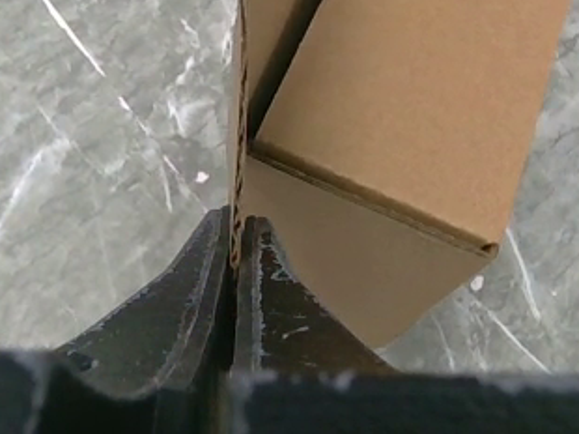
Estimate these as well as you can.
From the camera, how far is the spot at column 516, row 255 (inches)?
approximately 14 inches
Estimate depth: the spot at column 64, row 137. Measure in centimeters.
approximately 36 centimeters
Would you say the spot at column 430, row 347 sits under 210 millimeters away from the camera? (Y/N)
N
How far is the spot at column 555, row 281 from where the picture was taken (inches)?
approximately 14 inches
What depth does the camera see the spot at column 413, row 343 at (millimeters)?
approximately 344 millimeters
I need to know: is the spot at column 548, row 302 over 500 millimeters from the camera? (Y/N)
N
